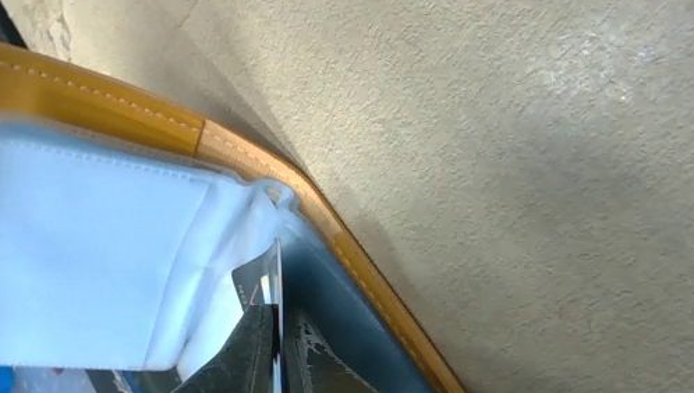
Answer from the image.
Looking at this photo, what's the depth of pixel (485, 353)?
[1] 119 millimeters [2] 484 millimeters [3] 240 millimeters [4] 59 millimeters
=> [1] 119 millimeters
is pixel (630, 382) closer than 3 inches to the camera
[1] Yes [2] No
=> [2] No
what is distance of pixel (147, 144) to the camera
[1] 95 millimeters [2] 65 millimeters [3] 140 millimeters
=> [3] 140 millimeters
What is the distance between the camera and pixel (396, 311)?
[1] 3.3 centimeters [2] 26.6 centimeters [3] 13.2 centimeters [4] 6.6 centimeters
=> [3] 13.2 centimeters
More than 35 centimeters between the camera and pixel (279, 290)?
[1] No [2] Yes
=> [1] No
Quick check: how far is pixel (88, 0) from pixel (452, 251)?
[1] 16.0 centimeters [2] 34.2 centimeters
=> [1] 16.0 centimeters
